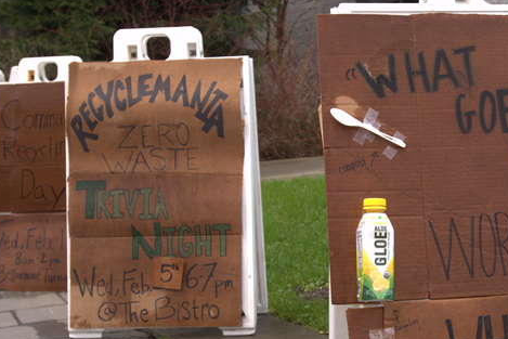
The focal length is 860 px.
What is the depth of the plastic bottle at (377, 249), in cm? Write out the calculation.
Opposite edges: (374, 198), (374, 301)
True span ≈ 27.8 cm
Apparent span = 301 − 198 = 103 px
Depth = focal length × true span ÷ apparent span = 860 × 27.8 ÷ 103 = 232.1 cm
